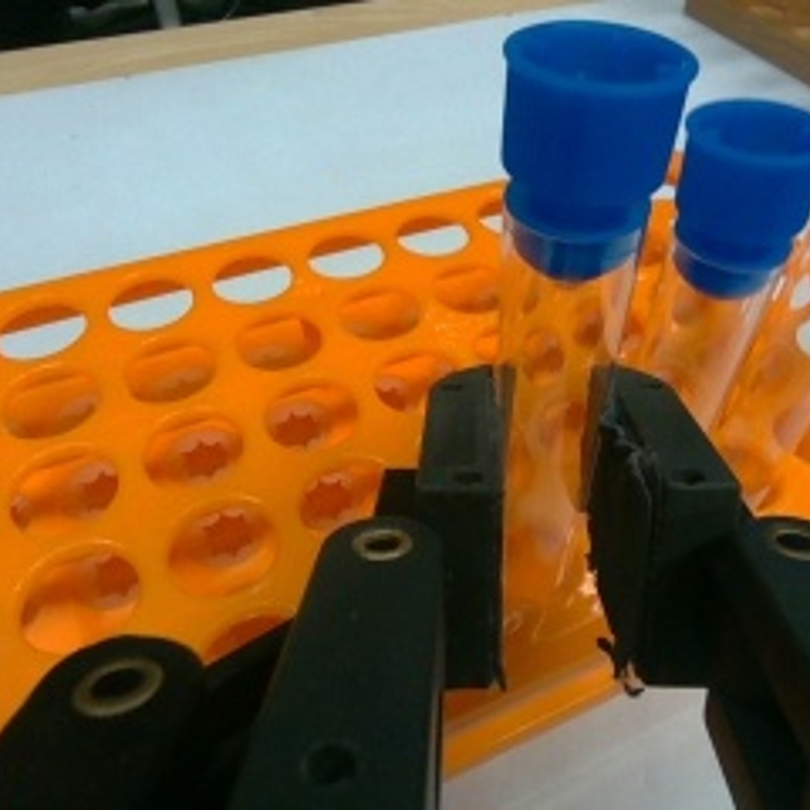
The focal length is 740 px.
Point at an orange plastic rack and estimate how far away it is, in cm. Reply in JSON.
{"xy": [72, 457], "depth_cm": 13.5}
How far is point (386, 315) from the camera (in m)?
0.17
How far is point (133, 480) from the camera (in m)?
0.13
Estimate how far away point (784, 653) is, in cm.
6.1
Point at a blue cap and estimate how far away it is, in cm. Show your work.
Location: (599, 119)
Opposite edges: (502, 123), (664, 172)
Size in the image = sqrt((664 - 502)^2 + (172 - 123)^2) = 169 px
True size: about 1.5 cm
Depth = focal length * true size / size in the image = 740 * 1.5 / 169 = 6.6 cm
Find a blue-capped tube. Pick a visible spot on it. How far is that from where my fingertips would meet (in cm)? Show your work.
Where the fingertips would meet: pixel (538, 455), depth: about 11.4 cm
Blue-capped tube: pixel (761, 143), depth: about 8.3 cm
Forward = object depth - fingertip depth = 8.3 - 11.4 = -3.1 cm
Right of the fingertips: about 2.3 cm
Down from the fingertips: about -3.7 cm
Distance = sqrt(forward^2 + right^2 + down^2) = sqrt((-3.1)^2 + 2.3^2 + (-3.7)^2) = 5.3 cm
